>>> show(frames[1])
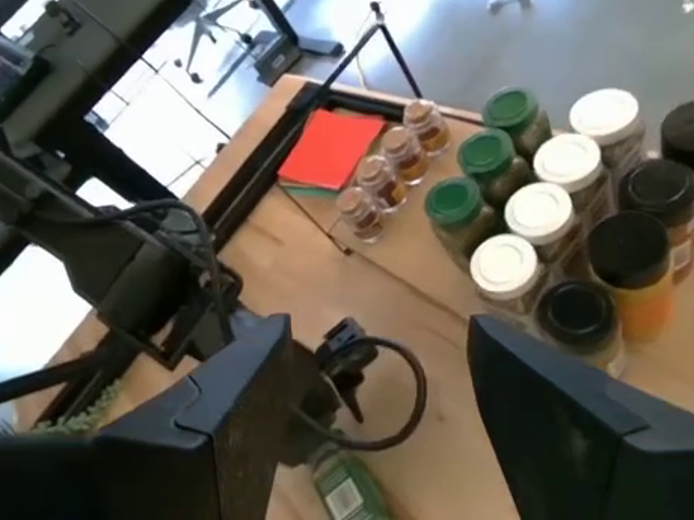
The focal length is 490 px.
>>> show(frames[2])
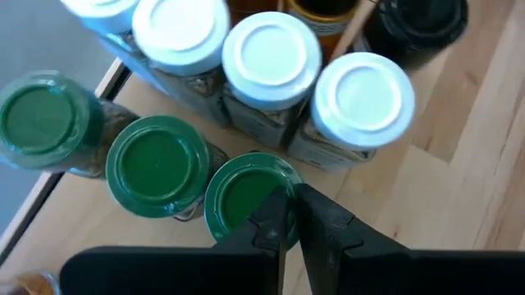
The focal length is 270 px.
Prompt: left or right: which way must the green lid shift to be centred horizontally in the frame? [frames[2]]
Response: Right.

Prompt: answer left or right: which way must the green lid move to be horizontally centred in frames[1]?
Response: Left.

